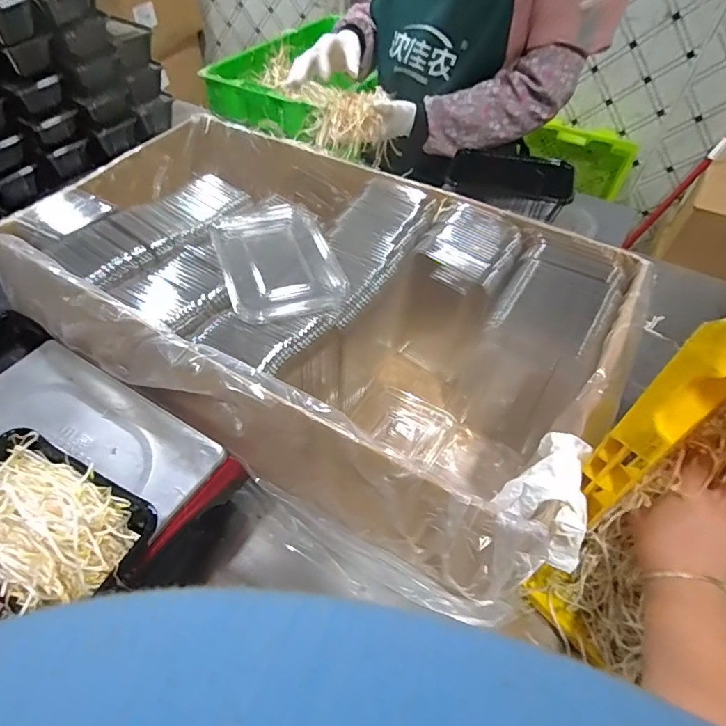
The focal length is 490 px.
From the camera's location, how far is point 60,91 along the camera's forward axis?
0.982 m

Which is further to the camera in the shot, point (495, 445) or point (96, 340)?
point (495, 445)

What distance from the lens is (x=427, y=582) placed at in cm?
46.0

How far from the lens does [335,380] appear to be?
1.889ft

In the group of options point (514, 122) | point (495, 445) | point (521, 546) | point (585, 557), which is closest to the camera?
point (521, 546)

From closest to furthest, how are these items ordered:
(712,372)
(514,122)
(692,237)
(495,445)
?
(712,372) < (495,445) < (514,122) < (692,237)

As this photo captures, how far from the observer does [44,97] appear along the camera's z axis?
96.1cm

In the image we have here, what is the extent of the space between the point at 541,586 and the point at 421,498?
21.5 centimetres

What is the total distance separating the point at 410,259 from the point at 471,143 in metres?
0.405

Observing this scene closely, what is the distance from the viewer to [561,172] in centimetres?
81.8

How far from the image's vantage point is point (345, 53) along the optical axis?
0.889 meters

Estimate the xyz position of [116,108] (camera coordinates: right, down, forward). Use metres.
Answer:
(-0.553, -0.559, 1.094)

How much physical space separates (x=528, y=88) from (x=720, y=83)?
48.22 inches

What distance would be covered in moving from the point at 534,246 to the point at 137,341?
486 mm

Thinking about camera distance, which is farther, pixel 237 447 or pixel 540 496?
pixel 237 447

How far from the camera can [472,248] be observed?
0.648m

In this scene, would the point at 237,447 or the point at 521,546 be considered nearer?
the point at 521,546

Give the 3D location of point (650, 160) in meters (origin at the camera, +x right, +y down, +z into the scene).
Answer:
(1.007, -0.703, 1.921)

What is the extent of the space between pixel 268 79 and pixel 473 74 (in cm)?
74.8

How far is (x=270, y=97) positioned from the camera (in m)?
1.212

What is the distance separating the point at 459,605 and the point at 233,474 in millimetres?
268

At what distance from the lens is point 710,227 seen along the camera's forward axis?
4.960 ft

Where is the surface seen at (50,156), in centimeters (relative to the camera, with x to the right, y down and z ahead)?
(-65.5, -42.3, 100.4)
